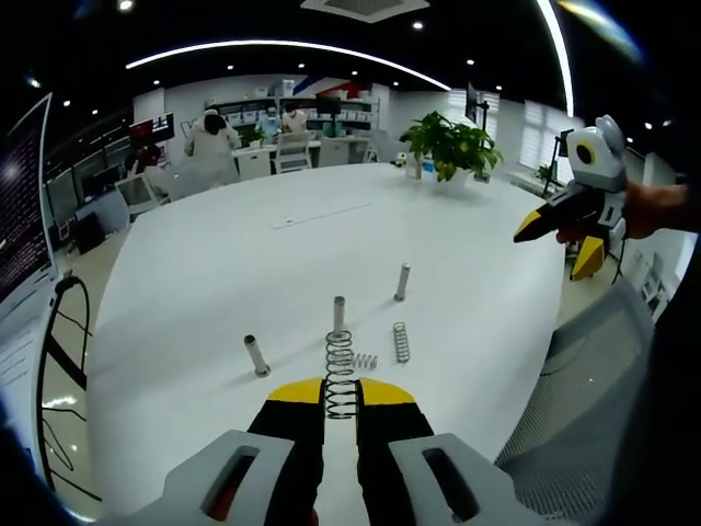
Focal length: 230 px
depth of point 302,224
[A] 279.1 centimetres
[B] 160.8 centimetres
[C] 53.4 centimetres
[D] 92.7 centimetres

[C] 53.4 centimetres

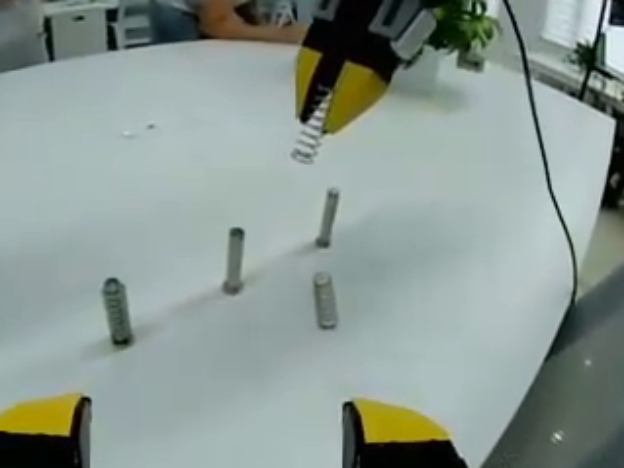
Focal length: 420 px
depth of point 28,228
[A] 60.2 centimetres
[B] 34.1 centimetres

[B] 34.1 centimetres

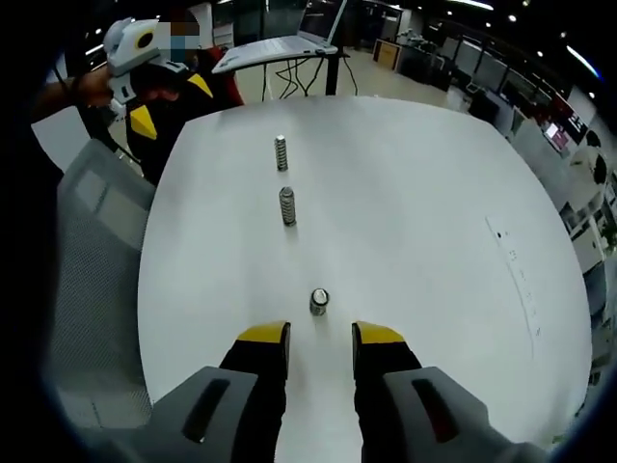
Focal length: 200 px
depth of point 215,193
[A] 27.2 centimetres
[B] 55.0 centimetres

[A] 27.2 centimetres

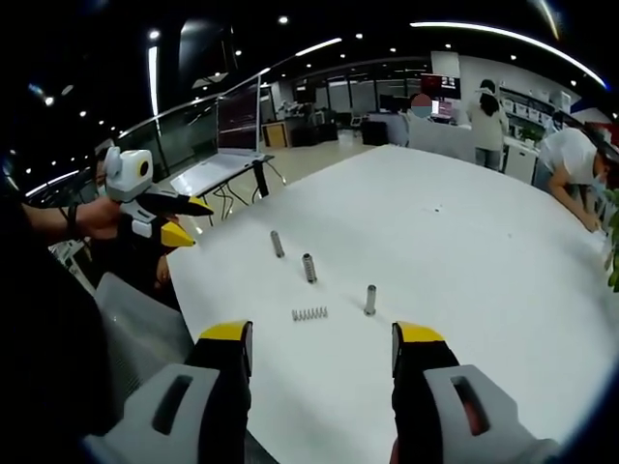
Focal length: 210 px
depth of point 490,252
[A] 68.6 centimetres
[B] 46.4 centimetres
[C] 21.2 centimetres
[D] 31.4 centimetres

[D] 31.4 centimetres

